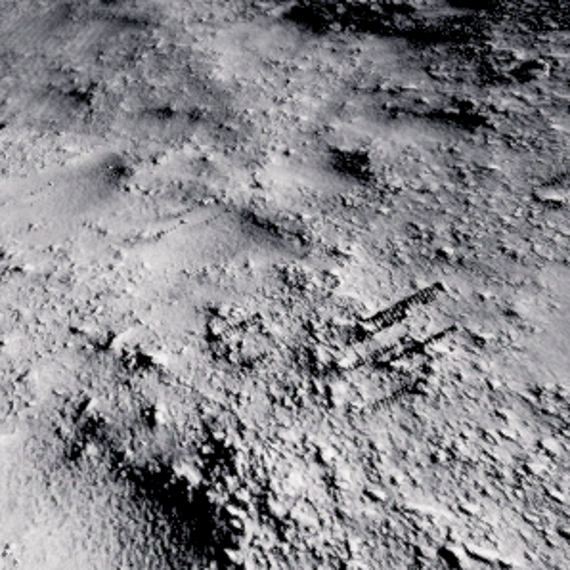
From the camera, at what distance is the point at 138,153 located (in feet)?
17.6

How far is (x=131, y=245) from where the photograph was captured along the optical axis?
382 cm

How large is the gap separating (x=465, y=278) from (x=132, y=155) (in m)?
3.18

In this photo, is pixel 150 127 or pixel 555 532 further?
pixel 150 127

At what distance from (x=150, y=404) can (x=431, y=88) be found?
435 centimetres

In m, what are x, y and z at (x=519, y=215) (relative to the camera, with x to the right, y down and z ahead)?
(1.39, -0.42, 3.95)

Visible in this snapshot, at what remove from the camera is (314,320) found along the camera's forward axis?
125 inches

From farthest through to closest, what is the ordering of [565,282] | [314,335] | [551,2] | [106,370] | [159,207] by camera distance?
[551,2] → [159,207] → [565,282] → [314,335] → [106,370]

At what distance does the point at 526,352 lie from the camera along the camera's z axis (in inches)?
118

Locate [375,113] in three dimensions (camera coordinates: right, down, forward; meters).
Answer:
(0.75, -1.50, 5.54)

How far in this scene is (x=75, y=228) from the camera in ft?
13.4

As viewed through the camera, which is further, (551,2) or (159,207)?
(551,2)

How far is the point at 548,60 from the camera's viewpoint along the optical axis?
5896 millimetres

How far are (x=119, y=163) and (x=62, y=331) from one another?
8.34 ft

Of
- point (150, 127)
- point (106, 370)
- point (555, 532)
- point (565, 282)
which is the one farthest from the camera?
point (150, 127)

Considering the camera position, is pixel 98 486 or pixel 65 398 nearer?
pixel 98 486

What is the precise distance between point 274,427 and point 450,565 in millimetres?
809

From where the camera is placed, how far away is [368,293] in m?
3.41

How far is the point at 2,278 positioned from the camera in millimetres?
3506

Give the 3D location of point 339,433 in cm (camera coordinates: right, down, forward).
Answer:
(20, 60, 253)

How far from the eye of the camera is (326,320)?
319cm

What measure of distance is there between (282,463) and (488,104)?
4034 mm

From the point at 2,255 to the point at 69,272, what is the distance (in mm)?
595
